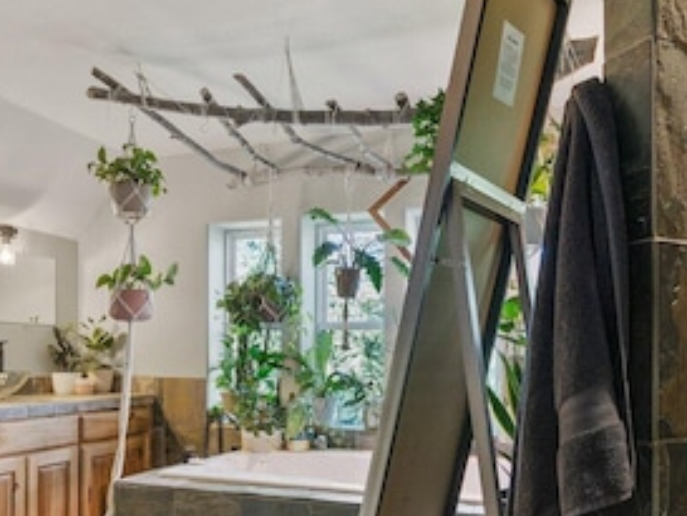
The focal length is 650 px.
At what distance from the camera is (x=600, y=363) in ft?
3.39

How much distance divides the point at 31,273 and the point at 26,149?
2.61 ft

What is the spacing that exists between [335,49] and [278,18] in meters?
0.34

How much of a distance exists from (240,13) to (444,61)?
0.94 m

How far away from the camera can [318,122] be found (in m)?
3.10

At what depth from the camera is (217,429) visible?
402 centimetres

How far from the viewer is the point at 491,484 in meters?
1.25

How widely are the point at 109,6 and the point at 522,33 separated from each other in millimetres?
1795

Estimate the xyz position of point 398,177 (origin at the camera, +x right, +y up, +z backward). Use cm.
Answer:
(31, 42, -371)

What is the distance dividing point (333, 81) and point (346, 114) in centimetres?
36

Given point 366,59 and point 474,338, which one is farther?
point 366,59

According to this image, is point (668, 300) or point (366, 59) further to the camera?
point (366, 59)

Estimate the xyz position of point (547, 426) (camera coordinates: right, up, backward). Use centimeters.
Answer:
(37, -31, -113)

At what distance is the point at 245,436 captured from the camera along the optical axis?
3.59 metres

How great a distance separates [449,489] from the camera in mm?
1605

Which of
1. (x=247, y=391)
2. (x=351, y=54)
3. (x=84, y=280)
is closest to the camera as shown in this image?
(x=351, y=54)

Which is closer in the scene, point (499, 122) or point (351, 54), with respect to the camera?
point (499, 122)

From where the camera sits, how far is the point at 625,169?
1108mm

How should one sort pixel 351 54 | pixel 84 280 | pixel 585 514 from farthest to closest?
pixel 84 280 → pixel 351 54 → pixel 585 514

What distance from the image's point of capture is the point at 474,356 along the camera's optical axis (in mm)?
1299

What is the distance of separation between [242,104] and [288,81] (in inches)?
13.5

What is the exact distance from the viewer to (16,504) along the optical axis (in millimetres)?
3168

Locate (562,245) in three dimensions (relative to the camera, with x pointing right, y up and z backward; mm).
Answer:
(378, 15, -1120)
